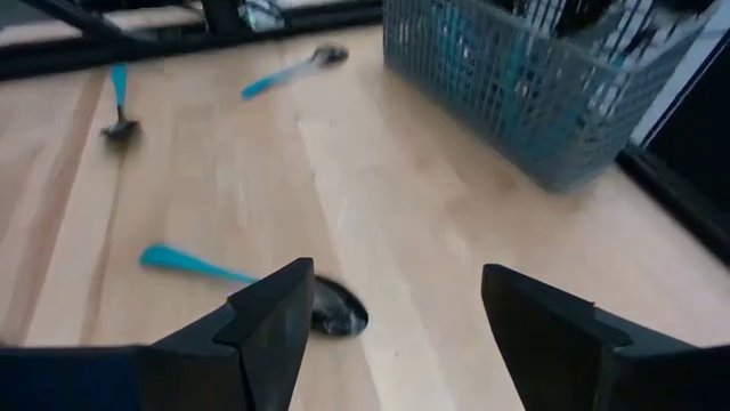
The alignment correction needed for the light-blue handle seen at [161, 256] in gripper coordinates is 180 mm left and 88 mm down.
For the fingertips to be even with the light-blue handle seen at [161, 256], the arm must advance 172 mm.
